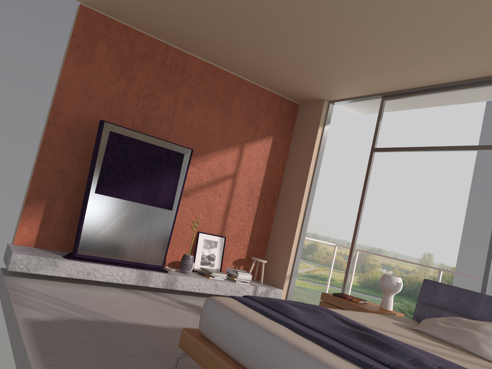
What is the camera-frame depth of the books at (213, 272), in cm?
577.2
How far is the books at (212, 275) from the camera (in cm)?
577.5
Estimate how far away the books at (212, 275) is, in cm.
575.9
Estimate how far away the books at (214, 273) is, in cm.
576.6
